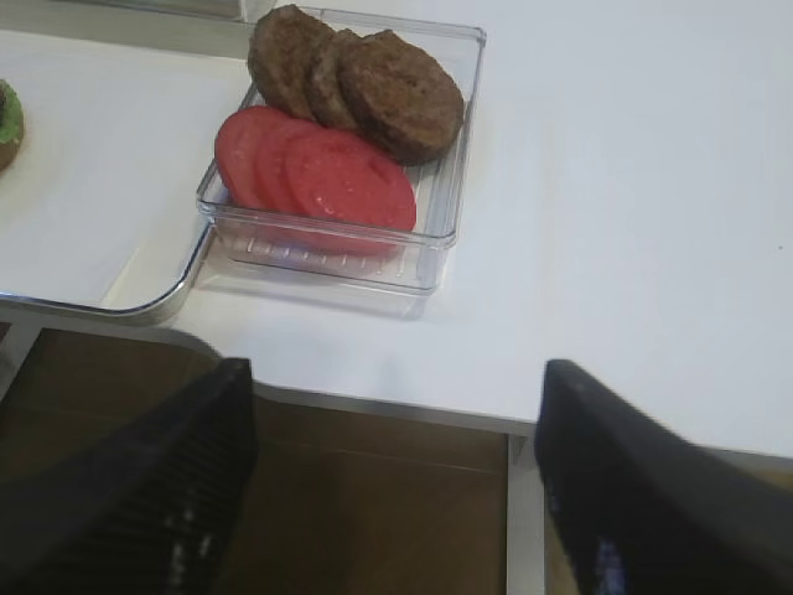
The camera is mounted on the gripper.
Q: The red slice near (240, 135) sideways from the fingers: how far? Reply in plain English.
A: 8.4 centimetres left to line up with the red slice near (240, 135).
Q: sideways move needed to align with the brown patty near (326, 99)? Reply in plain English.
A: 4.1 centimetres left to line up with the brown patty near (326, 99).
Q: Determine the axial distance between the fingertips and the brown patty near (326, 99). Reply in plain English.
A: I'd say 26.9 centimetres.
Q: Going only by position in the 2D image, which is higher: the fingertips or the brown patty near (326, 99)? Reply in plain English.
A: The brown patty near (326, 99) is higher in the 2D image.
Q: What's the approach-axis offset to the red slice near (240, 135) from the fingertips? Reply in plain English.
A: About 22.9 centimetres.
